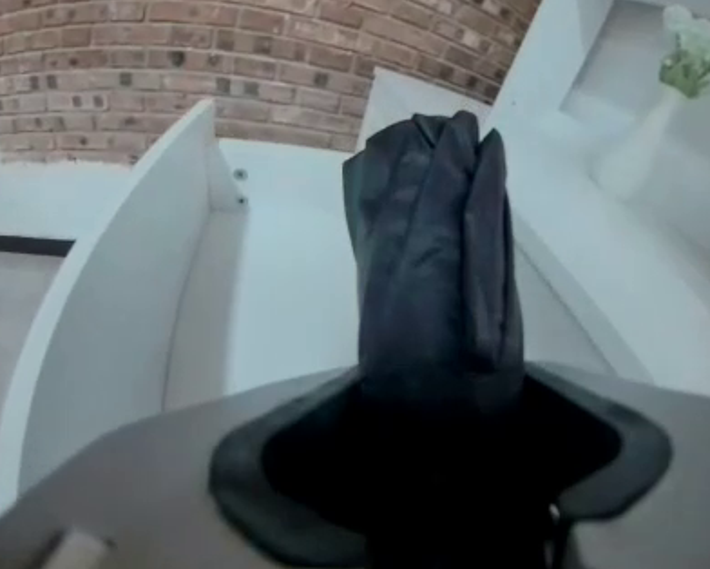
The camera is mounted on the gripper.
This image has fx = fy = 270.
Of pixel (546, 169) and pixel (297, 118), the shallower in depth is pixel (546, 169).
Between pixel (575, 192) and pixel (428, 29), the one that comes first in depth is pixel (575, 192).
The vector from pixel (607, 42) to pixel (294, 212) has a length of 39.9 inches.
